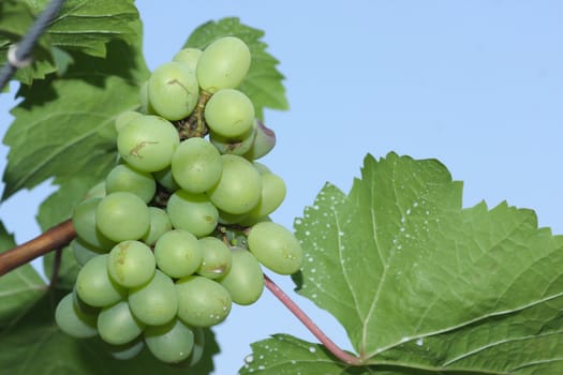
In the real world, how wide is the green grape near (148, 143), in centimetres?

1.9

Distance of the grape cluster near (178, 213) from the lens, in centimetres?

39.9

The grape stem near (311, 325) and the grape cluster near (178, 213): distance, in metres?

0.068

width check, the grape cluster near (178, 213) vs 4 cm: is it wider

yes

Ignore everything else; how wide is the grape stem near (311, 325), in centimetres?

0.3

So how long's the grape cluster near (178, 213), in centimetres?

10.5

